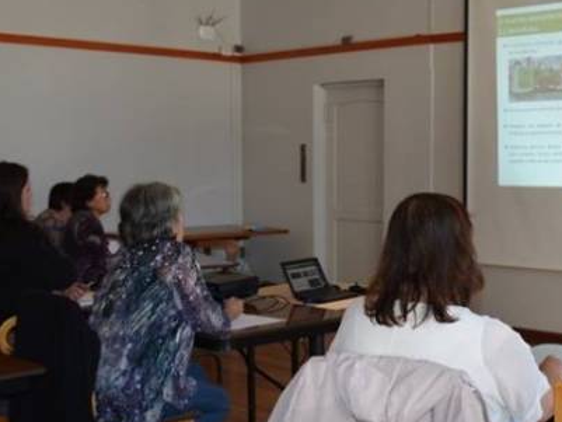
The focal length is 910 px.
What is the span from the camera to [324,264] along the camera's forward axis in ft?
27.4

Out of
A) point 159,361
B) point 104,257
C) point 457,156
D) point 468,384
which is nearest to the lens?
point 468,384

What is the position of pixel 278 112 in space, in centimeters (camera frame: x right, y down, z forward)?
(-2, -92, 859)

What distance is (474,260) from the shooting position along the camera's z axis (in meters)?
2.22

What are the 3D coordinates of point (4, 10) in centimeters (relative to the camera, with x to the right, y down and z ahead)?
(-215, -157, 741)

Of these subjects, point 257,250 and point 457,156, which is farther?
point 257,250

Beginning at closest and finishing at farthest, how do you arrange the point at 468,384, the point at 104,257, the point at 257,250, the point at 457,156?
1. the point at 468,384
2. the point at 104,257
3. the point at 457,156
4. the point at 257,250

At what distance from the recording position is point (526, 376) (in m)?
2.03

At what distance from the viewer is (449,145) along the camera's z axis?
23.6 feet

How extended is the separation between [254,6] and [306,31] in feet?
2.50

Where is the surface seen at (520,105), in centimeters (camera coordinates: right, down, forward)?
(178, -78, 664)

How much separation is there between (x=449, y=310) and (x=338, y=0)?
6162 mm

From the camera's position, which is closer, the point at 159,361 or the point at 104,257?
the point at 159,361

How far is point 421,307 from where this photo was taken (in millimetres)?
2128

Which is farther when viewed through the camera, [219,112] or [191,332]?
[219,112]

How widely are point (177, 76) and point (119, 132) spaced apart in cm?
79

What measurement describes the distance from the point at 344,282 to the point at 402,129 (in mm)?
1552

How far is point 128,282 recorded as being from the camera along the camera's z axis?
10.7ft

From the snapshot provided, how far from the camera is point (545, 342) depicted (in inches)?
258

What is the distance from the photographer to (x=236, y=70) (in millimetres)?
8922

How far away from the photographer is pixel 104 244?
566 centimetres

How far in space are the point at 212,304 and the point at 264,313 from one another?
60 centimetres

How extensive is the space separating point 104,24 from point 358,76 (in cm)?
221
